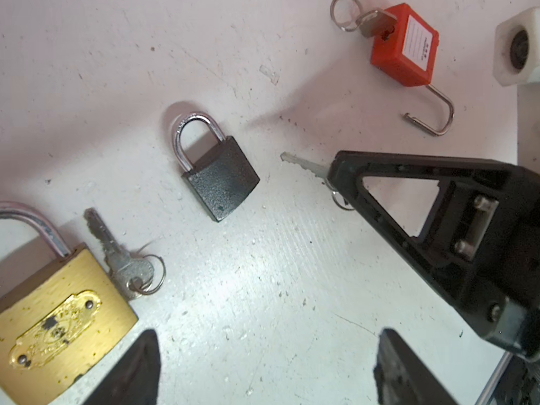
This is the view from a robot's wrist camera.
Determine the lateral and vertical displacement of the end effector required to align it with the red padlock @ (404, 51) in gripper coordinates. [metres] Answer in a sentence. To center the red padlock @ (404, 51) on the tool axis, the gripper moves 0.096 m to the right and 0.036 m up.
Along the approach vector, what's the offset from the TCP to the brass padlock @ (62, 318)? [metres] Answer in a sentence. Ignoring sideways offset, the brass padlock @ (62, 318) is ahead of the fingertips along the approach axis by 0.034 m.
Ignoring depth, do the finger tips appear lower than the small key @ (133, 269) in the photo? Yes.
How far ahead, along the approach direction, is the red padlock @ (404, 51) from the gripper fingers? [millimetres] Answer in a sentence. Moving straight along its axis, the tool tip reaches the level of the red padlock @ (404, 51) after 181 mm.
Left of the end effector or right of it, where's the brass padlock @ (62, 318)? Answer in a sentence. The side of the gripper that the brass padlock @ (62, 318) is on is the left.
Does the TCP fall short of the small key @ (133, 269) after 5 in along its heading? no
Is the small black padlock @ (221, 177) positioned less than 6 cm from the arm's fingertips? no
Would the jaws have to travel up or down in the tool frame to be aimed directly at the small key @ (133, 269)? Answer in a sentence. For pointing at the small key @ (133, 269), the required vertical shift in gripper coordinates is down.
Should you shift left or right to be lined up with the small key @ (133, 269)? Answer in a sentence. In this image, the small key @ (133, 269) sits on the gripper's left.
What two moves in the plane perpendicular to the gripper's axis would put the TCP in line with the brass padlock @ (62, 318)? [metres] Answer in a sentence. To center the brass padlock @ (62, 318) on the tool axis, the gripper moves 0.078 m to the left and 0.027 m down.
